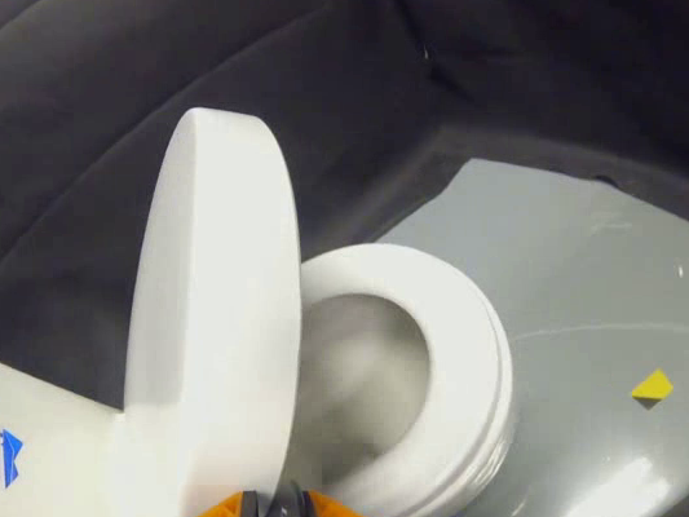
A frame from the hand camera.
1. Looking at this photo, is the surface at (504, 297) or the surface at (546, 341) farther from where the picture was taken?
The surface at (504, 297).
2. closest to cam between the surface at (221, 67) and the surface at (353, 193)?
The surface at (221, 67).
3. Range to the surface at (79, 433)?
37.3 cm.
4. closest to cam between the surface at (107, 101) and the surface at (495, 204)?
The surface at (107, 101).
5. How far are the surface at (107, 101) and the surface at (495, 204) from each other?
79.1 cm.
